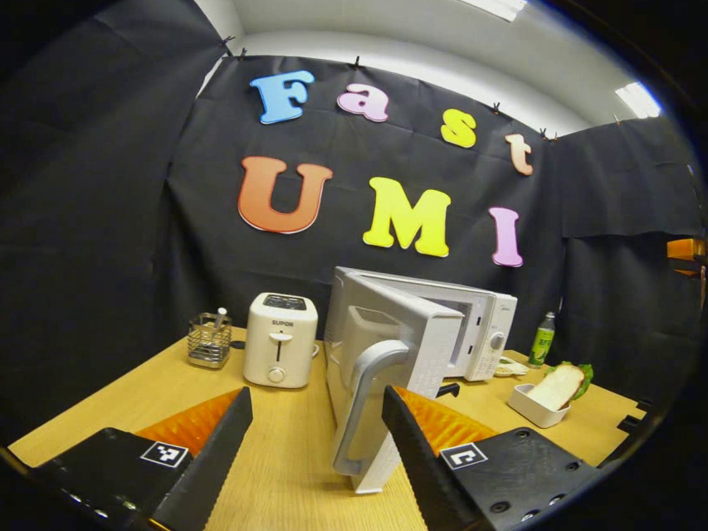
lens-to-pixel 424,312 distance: 16.2 cm
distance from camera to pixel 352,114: 88.1 cm
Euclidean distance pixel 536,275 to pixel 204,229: 132.3 cm
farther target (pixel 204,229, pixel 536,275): pixel 536,275
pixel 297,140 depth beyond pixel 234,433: 73.4 cm
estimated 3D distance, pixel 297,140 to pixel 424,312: 88.3 cm
